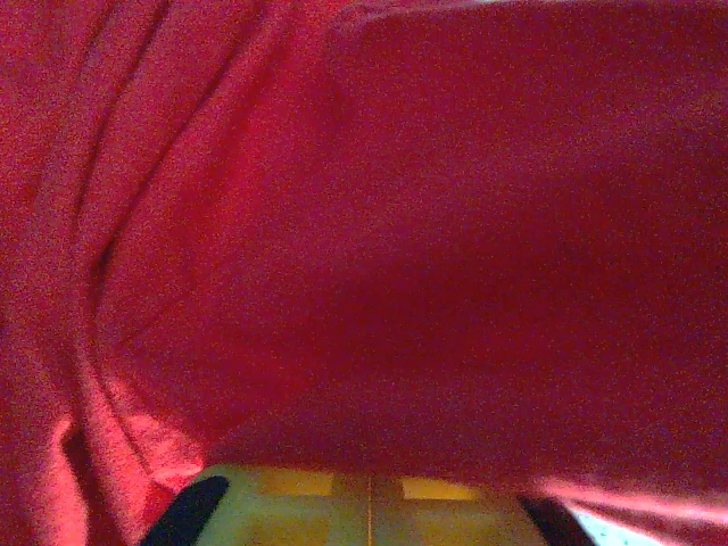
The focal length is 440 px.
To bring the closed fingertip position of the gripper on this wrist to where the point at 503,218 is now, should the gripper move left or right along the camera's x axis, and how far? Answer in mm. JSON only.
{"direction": "right", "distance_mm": 34}

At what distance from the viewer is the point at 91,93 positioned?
0.478 ft

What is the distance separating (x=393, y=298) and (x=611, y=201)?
61 mm

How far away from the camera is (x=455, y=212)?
11.4 centimetres

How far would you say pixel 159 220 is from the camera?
0.128 meters

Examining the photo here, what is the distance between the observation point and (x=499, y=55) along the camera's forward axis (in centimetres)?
13.4

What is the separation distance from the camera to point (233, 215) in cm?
13.2

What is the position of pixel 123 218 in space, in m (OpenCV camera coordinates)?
(-0.073, -0.016, 0.133)

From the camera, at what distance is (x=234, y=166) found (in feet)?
0.447

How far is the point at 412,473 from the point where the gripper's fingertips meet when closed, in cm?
2.4

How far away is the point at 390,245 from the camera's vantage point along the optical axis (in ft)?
0.372

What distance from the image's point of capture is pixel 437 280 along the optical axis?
11.1 centimetres

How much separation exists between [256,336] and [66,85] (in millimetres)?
115

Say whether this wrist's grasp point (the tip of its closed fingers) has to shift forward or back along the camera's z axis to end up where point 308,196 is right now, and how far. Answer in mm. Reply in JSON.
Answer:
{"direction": "forward", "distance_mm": 36}

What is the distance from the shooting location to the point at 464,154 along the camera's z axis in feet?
0.404

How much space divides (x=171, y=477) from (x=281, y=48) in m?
0.133

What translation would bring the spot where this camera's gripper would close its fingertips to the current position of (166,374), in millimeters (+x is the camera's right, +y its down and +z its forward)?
(-53, -7, 23)

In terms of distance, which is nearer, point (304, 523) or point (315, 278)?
point (304, 523)

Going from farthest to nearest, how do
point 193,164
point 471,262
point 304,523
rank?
point 193,164
point 471,262
point 304,523

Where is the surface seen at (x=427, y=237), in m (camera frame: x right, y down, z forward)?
(0.016, -0.009, 0.113)

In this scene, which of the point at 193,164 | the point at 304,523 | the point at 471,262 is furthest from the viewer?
the point at 193,164

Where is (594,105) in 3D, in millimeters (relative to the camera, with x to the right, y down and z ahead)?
(65, -47, 124)

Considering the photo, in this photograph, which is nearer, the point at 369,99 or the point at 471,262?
the point at 471,262

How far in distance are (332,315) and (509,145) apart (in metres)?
0.067

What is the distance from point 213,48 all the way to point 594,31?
12.0 centimetres

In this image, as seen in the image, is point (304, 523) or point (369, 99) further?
point (369, 99)

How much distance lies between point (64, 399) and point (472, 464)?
0.358 ft
